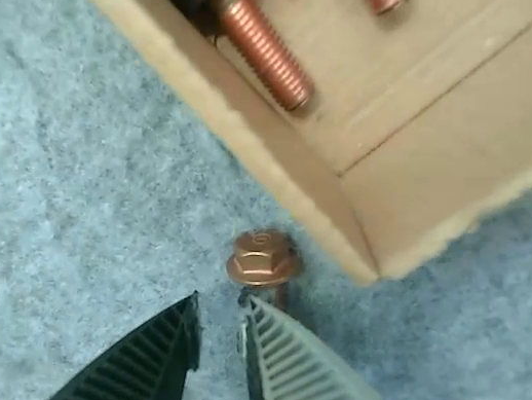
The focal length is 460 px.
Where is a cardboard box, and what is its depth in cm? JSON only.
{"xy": [300, 175], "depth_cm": 8.5}
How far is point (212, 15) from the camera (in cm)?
11.0
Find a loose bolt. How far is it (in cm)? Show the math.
Location: (264, 261)
Edge pixels: (234, 241), (293, 277)
Span in pixels = √((293 − 234)² + (277 − 241)²) = 69 px
Physical span ≈ 1.9 cm
Distance = focal length × physical span ÷ span in pixels = 460 × 1.9 ÷ 69 = 12.7 cm
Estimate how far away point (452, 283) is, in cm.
14.0
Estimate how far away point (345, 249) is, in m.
0.081
